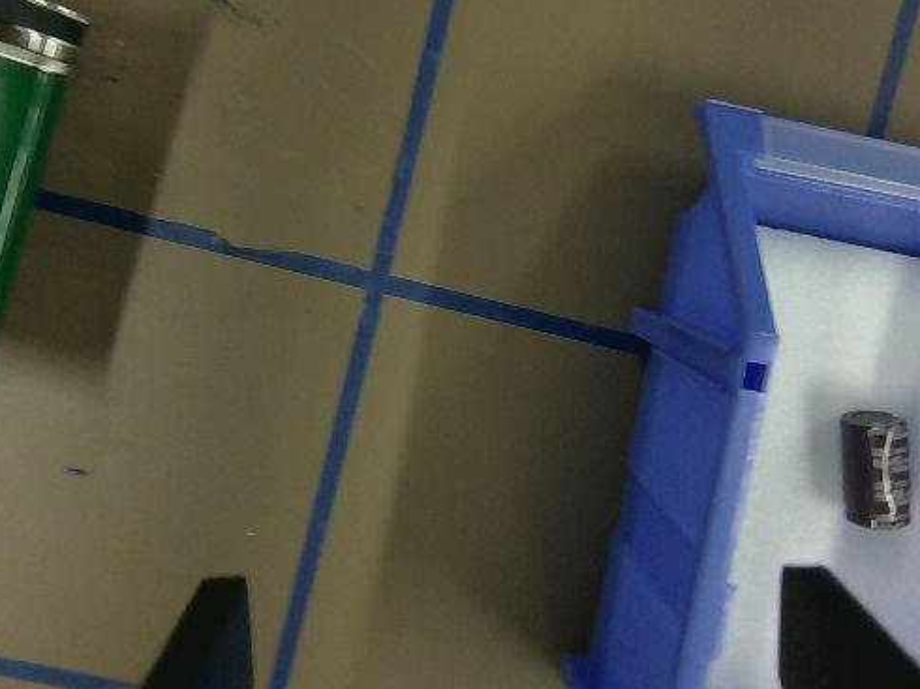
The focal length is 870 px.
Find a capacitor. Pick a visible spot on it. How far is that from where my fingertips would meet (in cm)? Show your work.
Where the fingertips would meet: pixel (509, 589), depth ≈ 16.0 cm
Capacitor: pixel (875, 438), depth ≈ 43.2 cm
Forward = object depth - fingertip depth = 43.2 - 16.0 = 27.2 cm
Right of the fingertips ≈ 20.1 cm
Down from the fingertips ≈ 2.7 cm
Total distance = √(forward² + right² + down²) = √(27.2² + 20.1² + 2.7²) = 33.9 cm
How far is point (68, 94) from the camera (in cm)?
41.6
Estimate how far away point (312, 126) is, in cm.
42.9
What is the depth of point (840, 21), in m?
0.446
